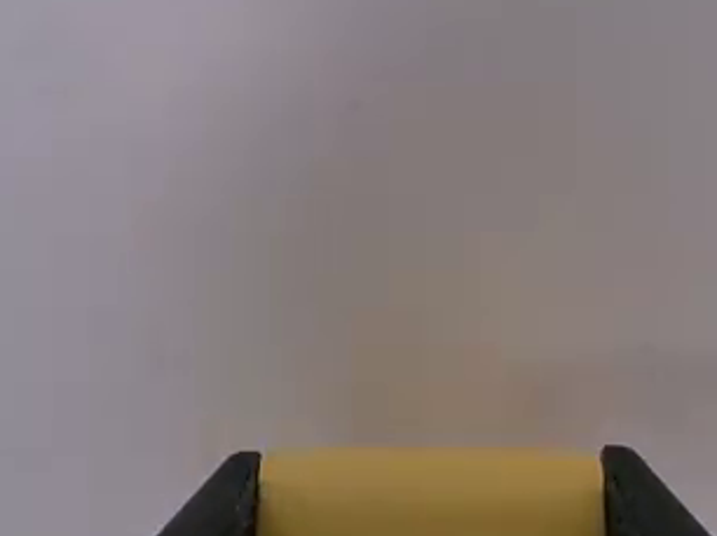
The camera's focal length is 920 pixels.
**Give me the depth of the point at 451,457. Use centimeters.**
9.1 centimeters

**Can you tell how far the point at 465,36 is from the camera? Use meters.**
0.109 meters

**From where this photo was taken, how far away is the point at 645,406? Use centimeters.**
12.6 centimeters

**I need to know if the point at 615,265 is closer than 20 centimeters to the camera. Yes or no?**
Yes

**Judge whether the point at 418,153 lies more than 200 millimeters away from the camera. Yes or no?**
No

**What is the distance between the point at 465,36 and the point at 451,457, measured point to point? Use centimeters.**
5.0 centimeters

